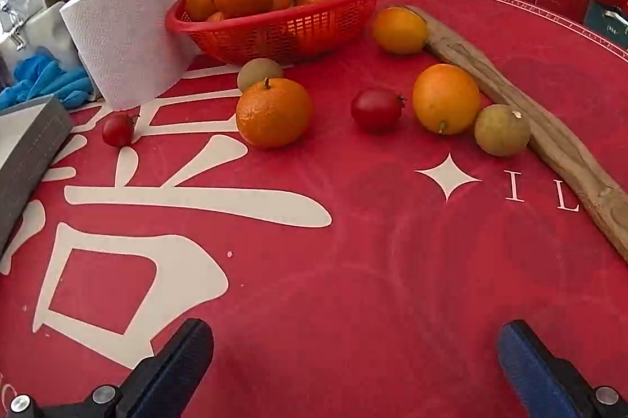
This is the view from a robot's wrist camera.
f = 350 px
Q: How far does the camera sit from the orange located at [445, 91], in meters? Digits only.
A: 0.146
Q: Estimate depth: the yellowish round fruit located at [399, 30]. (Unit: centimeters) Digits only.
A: 19.3
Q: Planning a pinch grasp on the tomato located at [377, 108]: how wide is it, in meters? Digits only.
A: 0.024
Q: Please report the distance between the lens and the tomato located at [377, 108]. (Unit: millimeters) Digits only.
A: 158
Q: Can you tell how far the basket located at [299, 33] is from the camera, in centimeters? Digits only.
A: 18.0
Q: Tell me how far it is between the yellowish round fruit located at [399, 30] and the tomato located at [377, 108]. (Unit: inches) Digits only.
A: 3.1
